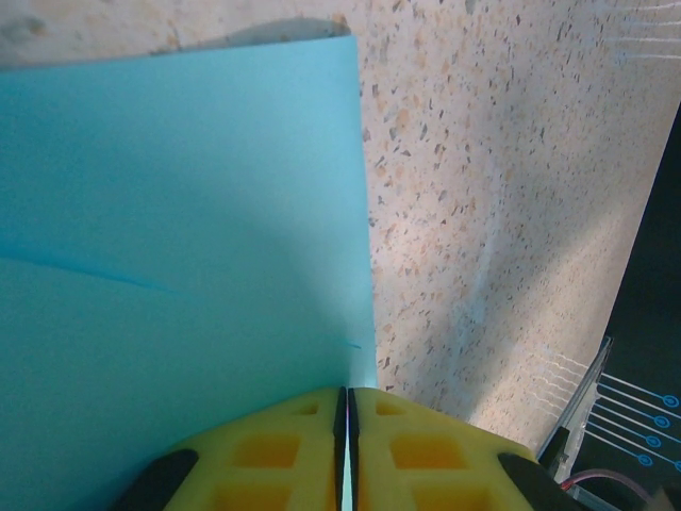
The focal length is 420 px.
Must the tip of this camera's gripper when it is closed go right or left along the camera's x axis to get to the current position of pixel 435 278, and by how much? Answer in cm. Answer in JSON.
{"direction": "right", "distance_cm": 2.6}

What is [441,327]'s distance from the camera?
131mm

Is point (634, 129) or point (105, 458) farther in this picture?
point (634, 129)

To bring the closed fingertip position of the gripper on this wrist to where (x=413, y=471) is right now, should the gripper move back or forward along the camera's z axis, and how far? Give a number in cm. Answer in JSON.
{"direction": "back", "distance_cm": 3.5}

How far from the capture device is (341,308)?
0.289 feet

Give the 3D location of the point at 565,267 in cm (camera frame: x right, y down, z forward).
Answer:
(13.2, 0.7, 24.1)

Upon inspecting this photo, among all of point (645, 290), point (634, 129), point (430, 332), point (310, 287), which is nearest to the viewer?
point (310, 287)

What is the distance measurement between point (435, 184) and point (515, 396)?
187mm

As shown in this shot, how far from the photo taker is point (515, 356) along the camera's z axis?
213mm

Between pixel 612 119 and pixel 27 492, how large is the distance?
0.272 meters

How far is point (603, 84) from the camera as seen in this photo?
0.190 m

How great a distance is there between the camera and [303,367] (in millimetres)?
84

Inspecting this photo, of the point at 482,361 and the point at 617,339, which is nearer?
the point at 482,361

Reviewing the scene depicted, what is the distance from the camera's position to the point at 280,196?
6.7cm

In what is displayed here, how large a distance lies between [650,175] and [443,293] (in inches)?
16.06

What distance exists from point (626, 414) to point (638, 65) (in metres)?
0.555

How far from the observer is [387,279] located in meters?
0.099

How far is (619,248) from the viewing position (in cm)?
39.1

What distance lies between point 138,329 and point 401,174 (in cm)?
6.1

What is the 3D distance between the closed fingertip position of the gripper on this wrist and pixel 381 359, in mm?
19

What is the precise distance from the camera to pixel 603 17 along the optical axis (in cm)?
16.2

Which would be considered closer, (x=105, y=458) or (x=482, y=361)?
(x=105, y=458)

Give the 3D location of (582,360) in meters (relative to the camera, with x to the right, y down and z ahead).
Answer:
(0.250, 0.109, 0.424)

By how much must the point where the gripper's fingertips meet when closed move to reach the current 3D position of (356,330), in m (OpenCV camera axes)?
(0.003, -0.017, 0.002)

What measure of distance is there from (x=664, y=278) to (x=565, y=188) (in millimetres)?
464

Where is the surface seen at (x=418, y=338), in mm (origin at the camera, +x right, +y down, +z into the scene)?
(23, 24, 121)

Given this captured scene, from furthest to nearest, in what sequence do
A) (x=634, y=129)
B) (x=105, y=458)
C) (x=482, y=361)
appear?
(x=634, y=129) > (x=482, y=361) > (x=105, y=458)
